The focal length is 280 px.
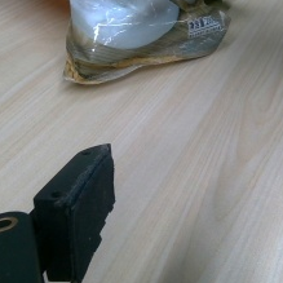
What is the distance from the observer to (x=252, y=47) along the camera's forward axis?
24.4 centimetres

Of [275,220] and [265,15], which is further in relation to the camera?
[265,15]

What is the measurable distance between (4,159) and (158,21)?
0.453 ft

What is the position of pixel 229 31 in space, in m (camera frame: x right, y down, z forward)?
(0.083, -0.104, 0.257)

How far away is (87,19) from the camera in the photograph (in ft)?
0.640

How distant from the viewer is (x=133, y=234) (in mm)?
147

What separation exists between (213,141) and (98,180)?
11.4 centimetres

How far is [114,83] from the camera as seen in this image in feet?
0.696

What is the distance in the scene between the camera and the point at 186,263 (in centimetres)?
13.8

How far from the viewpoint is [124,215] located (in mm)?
154

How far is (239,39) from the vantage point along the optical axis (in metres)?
0.251

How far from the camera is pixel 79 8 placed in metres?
0.195

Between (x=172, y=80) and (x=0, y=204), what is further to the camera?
(x=172, y=80)

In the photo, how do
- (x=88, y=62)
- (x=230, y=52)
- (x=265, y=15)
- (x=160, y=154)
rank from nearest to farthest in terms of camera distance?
(x=160, y=154)
(x=88, y=62)
(x=230, y=52)
(x=265, y=15)

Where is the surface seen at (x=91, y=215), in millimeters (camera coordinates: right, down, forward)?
(-14, 20, 80)

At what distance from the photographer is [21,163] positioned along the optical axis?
0.172 meters

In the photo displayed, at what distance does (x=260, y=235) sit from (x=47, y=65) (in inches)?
7.43

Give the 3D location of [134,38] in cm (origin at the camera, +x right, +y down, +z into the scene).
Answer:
(-0.4, -7.4, 20.4)

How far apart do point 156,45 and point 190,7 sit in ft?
0.165

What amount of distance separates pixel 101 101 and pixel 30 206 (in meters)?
0.082

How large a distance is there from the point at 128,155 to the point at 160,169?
0.072 feet

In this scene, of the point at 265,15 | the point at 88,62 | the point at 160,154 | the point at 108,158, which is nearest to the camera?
the point at 108,158
